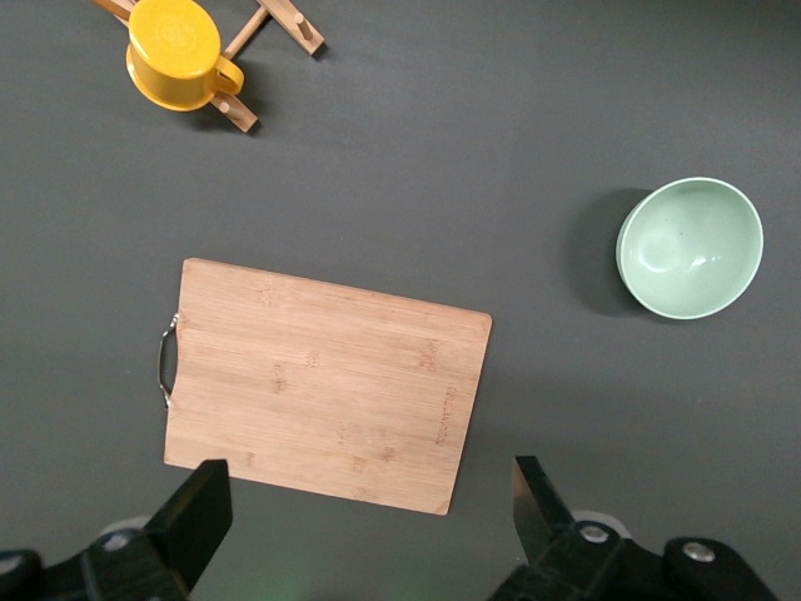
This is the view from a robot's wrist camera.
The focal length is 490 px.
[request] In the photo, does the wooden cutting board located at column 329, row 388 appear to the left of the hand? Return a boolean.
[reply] true
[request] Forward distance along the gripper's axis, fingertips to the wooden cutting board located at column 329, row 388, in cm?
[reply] 36.1
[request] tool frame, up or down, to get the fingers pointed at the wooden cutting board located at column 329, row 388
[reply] down
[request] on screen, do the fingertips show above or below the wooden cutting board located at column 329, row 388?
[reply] below
